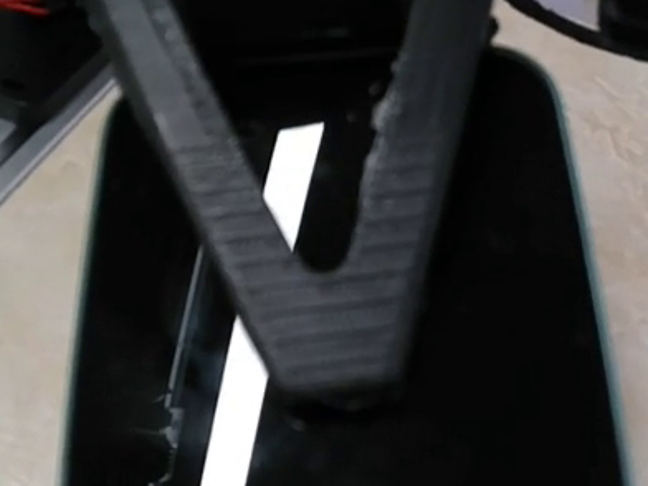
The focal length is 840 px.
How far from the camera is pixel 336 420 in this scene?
0.345 feet

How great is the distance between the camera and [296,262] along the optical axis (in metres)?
0.10

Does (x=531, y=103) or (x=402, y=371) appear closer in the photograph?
(x=402, y=371)

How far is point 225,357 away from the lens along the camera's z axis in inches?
4.39

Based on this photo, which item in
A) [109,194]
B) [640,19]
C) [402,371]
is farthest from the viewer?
[640,19]

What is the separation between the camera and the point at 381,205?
0.10 meters

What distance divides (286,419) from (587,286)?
0.140 feet

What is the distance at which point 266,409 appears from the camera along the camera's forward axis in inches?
4.25

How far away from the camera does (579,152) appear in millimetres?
389

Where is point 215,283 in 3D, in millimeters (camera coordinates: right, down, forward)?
(-15, 6, 116)

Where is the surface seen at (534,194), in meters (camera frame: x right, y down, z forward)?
(0.029, -0.007, 0.115)

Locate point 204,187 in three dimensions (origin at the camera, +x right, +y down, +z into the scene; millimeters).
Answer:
(-15, -7, 106)

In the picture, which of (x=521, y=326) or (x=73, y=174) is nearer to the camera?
(x=521, y=326)

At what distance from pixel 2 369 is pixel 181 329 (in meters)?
0.15

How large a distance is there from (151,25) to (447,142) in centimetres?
4.3

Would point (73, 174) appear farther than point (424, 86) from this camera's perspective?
Yes

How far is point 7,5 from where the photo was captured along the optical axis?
35.9cm

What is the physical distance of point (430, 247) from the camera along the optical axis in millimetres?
104

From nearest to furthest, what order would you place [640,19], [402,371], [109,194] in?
1. [402,371]
2. [109,194]
3. [640,19]

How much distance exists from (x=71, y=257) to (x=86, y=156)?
56 mm

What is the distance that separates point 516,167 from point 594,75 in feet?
1.20

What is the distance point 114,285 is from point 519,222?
0.06 m

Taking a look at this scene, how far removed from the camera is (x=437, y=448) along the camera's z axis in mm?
103
